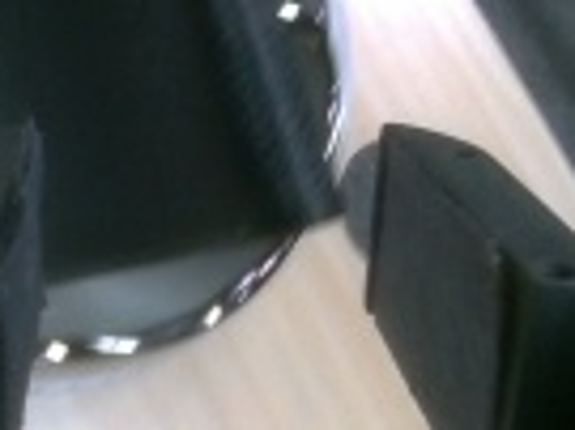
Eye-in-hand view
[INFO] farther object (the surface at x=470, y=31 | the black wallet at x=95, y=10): The surface at x=470, y=31
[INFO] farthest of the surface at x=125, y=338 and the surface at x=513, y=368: The surface at x=125, y=338
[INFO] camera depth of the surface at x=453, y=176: 9 centimeters
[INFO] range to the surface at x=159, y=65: 15 centimeters
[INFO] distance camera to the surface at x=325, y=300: 32 centimeters
